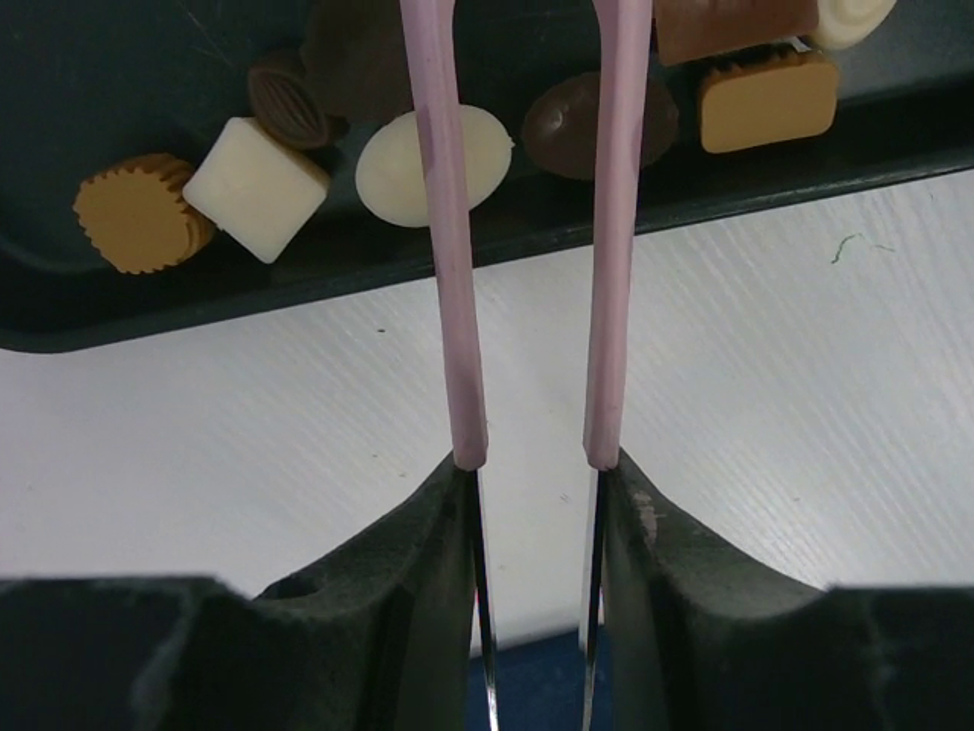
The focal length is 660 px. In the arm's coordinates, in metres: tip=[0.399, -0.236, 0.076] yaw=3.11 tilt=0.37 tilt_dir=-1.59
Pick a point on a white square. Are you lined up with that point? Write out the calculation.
White square: at (256, 186)
Spot straight below the gripper: (541, 328)
Error right in the image ≈ -0.071 m
Error up in the image ≈ 0.049 m
Image right, in the arm's axes = (cos(yaw), sin(yaw)) = (cos(3.11), sin(3.11)) = (-1.000, 0.032)
Image up, in the arm's axes = (-sin(yaw), cos(yaw)) = (-0.032, -1.000)
Move = error right × image right + error up × image up = -0.071 × (-1.000, 0.032) + 0.049 × (-0.032, -1.000) = (0.069, -0.051) m
Goal = tip + move = (0.399, -0.236) + (0.069, -0.051) = (0.468, -0.287) m
Length of the move = √(0.069² + (-0.051)²) = 0.086 m
Lined up (within 0.02 m)? 0.086 ≥ 0.02, so no
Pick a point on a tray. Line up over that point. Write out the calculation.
Tray: at (46, 87)
Spot straight below the gripper: (541, 328)
Error right in the image ≈ -0.126 m
Error up in the image ≈ 0.070 m
Image right, in the arm's axes = (cos(yaw), sin(yaw)) = (cos(3.11), sin(3.11)) = (-1.000, 0.032)
Image up, in the arm's axes = (-sin(yaw), cos(yaw)) = (-0.032, -1.000)
Move = error right × image right + error up × image up = -0.126 × (-1.000, 0.032) + 0.070 × (-0.032, -1.000) = (0.124, -0.074) m
Goal = tip + move = (0.399, -0.236) + (0.124, -0.074) = (0.523, -0.310) m
Length of the move = √(0.124² + (-0.074)²) = 0.144 m
Lined up to begin with (within 0.02 m)? 0.144 ≥ 0.02, so no
